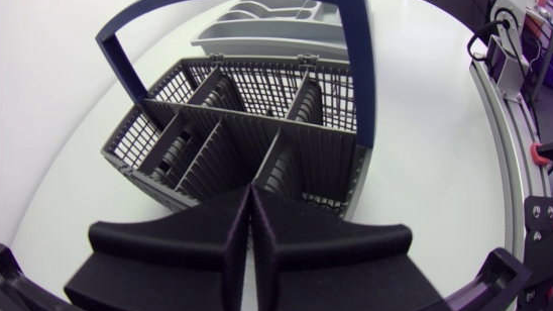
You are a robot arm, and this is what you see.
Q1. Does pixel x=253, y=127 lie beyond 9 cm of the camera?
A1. Yes

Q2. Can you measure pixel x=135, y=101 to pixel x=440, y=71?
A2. 45.8 cm

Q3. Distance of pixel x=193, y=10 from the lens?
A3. 78.1 cm

